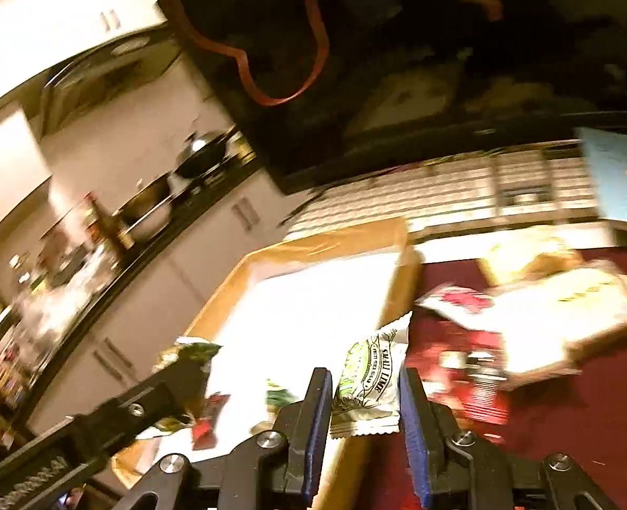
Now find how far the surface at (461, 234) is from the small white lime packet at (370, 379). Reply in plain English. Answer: Roughly 248 millimeters in a straight line.
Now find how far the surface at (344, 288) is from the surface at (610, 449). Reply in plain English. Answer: Roughly 280 millimeters in a straight line.
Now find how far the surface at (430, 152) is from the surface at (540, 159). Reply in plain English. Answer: Roughly 149 millimeters in a straight line.
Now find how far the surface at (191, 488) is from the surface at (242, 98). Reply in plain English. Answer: Roughly 510 millimeters in a straight line.
